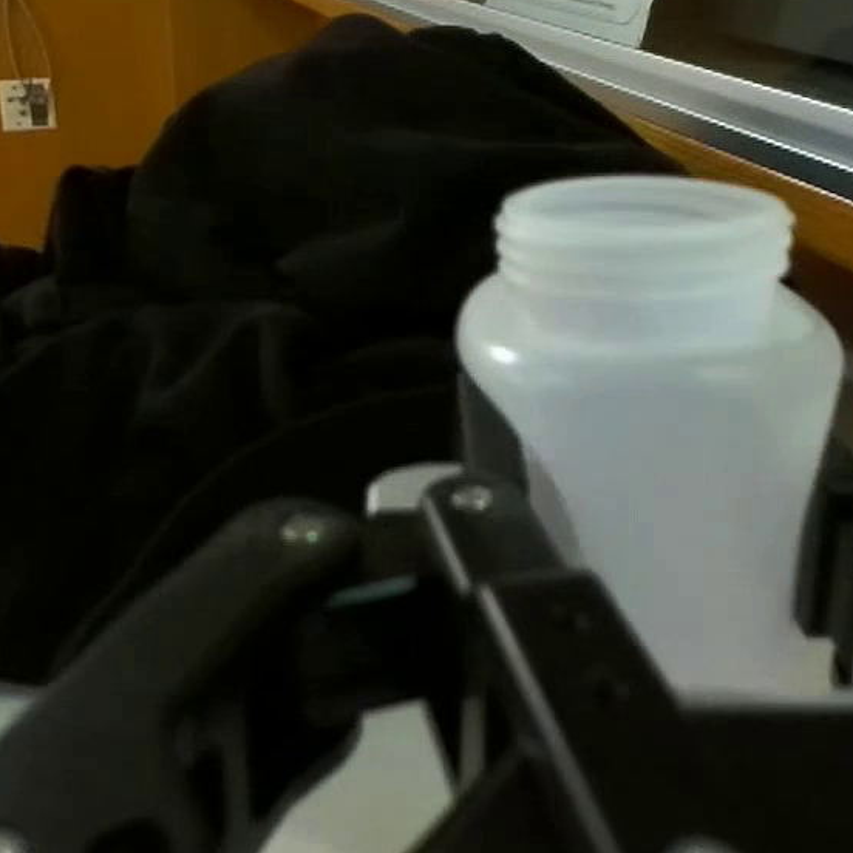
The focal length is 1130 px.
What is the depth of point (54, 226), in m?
0.430
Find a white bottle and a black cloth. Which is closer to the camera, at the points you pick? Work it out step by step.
White bottle: pixel (654, 373), depth: about 14.1 cm
Black cloth: pixel (285, 251), depth: about 42.2 cm
Comparison: 14.1 < 42.2
Closer to the camera: white bottle
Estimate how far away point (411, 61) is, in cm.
45.2
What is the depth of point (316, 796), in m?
0.270
